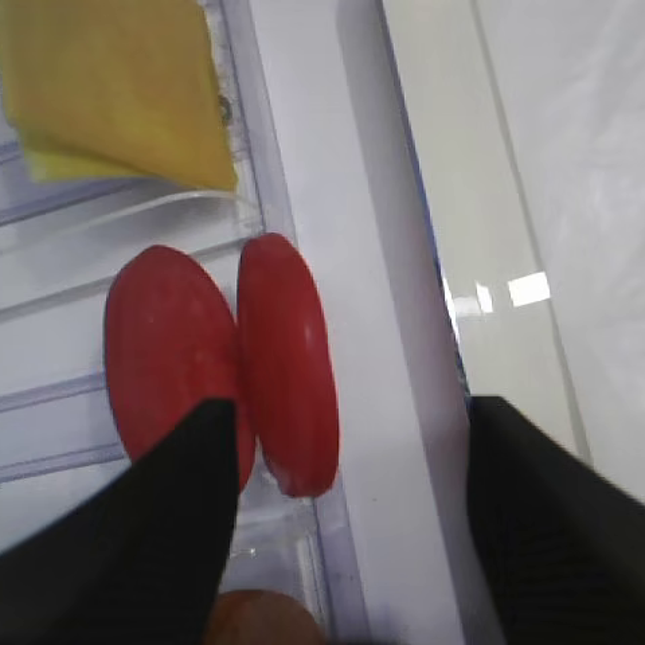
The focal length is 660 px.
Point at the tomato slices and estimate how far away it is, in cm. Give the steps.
Pixel: (282, 360)
Opposite edges: (271, 232), (304, 496)
Size in pixels = sqrt((304 - 271)^2 + (496 - 232)^2) = 266 px
True size ≈ 7.7 cm
Distance = focal length * true size / size in pixels = 660 * 7.7 / 266 = 19.1 cm
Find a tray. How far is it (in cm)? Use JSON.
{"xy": [487, 202], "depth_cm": 23.5}
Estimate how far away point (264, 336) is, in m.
0.19
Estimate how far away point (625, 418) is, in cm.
21.4
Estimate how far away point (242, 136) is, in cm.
26.3
